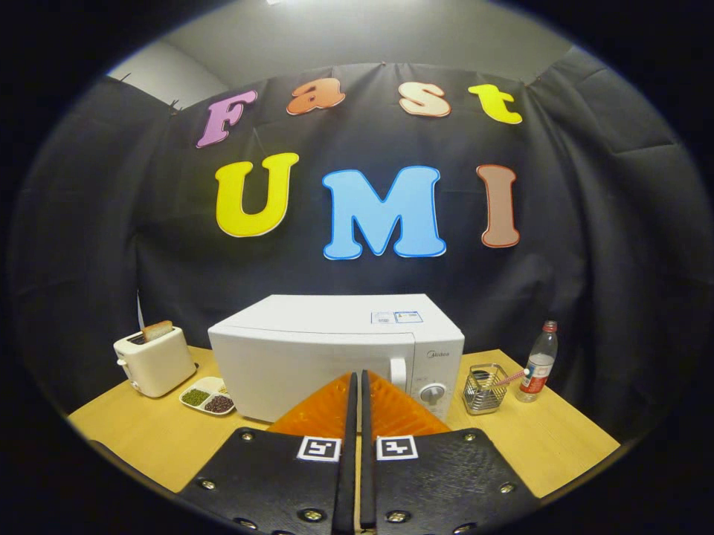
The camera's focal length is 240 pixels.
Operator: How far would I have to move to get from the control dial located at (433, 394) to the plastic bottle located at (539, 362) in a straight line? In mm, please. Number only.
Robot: 248
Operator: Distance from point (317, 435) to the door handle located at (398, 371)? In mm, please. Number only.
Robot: 242
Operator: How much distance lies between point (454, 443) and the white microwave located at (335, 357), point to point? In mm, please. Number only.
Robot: 269
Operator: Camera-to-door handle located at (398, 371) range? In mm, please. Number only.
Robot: 290
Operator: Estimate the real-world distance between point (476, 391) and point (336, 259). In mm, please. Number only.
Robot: 537
